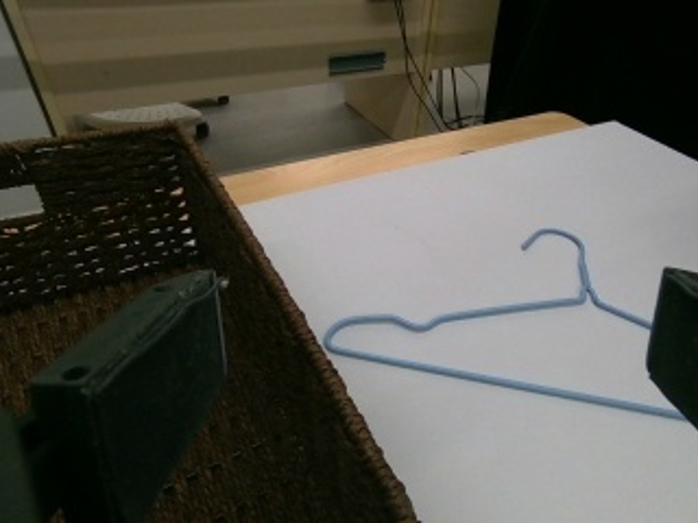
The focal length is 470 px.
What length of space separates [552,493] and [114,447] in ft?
0.845

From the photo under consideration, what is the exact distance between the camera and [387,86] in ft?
6.184

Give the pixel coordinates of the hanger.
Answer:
(491, 312)

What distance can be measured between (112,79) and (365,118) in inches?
42.22

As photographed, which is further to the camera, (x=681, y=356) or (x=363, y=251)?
(x=363, y=251)

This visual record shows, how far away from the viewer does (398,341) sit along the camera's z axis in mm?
334

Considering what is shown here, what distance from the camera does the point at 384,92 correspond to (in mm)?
1909

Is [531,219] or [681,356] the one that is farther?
[531,219]

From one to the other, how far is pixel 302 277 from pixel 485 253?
0.536ft

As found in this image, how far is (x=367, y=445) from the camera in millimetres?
147

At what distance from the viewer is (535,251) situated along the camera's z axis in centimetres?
42.1

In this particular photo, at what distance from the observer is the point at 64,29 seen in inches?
45.34

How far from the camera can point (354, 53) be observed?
4.932 ft

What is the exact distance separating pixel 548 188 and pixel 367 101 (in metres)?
1.656

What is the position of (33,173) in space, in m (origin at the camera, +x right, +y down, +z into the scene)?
(-0.195, -0.055, 0.306)

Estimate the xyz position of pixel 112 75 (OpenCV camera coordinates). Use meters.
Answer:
(-0.604, -0.479, 1.249)

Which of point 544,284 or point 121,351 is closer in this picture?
point 121,351

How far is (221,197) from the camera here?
0.256 metres
